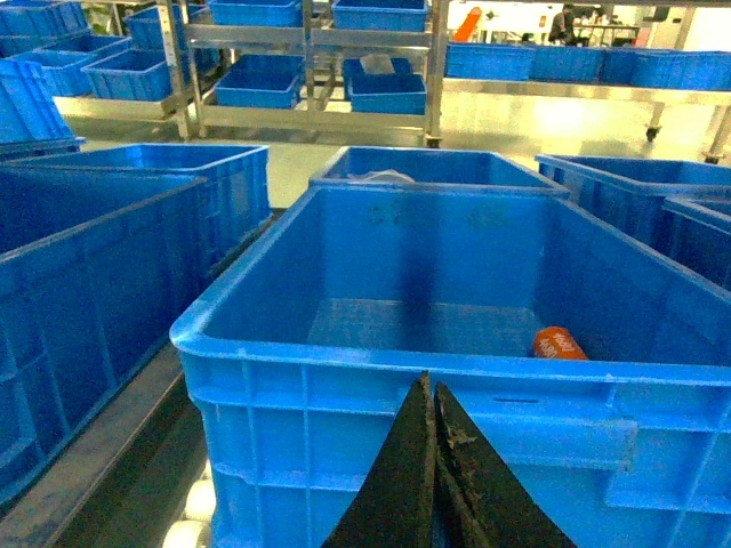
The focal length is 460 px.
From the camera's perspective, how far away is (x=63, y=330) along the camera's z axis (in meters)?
0.362

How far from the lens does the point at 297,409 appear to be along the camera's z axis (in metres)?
0.211

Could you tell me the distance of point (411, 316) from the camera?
1.995 ft

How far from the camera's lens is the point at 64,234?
1.173 ft

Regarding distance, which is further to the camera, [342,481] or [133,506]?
[133,506]

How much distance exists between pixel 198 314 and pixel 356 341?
327 millimetres

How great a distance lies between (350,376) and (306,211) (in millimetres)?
321

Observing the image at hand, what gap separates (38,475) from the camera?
0.334 m

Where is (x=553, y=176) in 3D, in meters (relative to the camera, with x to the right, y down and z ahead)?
(0.369, -0.220, 0.937)

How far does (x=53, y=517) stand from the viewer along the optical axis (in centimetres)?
28.6

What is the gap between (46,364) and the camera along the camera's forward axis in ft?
1.124

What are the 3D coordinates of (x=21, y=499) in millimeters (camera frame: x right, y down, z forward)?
(-248, 153, 324)

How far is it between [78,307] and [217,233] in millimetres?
392

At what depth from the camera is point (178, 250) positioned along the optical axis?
563 mm

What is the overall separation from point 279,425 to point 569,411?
132 millimetres

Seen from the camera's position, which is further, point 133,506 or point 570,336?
point 570,336

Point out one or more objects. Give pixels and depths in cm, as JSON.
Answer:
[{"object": "orange cap", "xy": [559, 344], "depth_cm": 45.9}, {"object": "large blue crate", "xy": [344, 362], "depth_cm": 19.6}]

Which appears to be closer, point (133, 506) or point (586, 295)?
point (133, 506)
